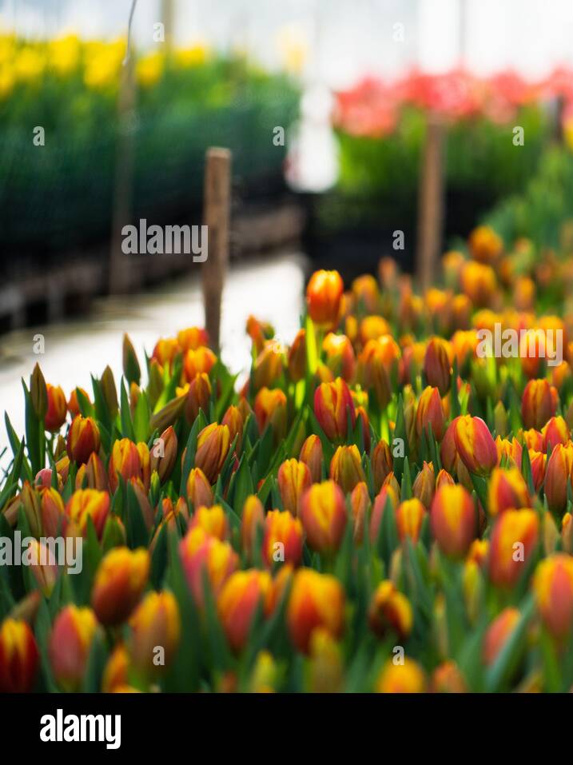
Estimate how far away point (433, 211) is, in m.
6.760
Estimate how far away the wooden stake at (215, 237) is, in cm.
417.5
